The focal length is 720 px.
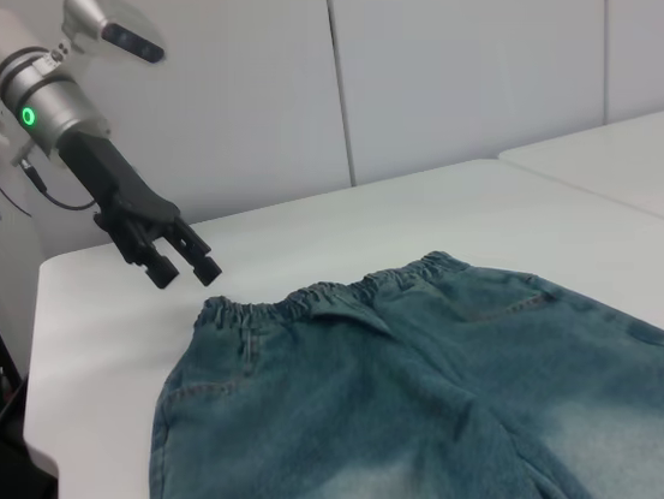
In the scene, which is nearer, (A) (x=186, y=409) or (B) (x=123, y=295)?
(A) (x=186, y=409)

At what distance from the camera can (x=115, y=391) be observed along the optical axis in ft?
1.81

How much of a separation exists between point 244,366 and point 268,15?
459 mm

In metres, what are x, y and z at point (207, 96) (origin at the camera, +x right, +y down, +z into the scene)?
(-0.146, -0.179, 0.856)

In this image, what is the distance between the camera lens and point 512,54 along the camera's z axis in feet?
3.08

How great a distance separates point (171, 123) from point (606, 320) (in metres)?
0.55

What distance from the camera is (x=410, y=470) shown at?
1.329 feet

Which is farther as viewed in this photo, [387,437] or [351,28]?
[351,28]

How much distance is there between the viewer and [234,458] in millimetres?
438

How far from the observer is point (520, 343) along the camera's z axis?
51.3 centimetres

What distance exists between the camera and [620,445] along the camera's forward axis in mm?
403

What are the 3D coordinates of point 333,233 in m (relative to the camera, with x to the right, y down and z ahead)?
(0.001, -0.017, 0.785)

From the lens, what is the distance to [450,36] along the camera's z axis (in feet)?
2.97

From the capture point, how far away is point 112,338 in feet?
2.10

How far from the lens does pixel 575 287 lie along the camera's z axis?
0.58 m

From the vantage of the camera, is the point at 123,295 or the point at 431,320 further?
the point at 123,295

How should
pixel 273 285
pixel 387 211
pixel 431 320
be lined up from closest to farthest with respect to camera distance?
pixel 431 320, pixel 273 285, pixel 387 211

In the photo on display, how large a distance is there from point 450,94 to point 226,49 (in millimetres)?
291

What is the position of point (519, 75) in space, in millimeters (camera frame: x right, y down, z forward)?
(244, -227, 951)

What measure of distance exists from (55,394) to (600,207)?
21.17 inches

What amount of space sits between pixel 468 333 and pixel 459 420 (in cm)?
11.2

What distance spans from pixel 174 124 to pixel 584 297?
1.700ft

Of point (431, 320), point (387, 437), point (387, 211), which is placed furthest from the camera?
point (387, 211)
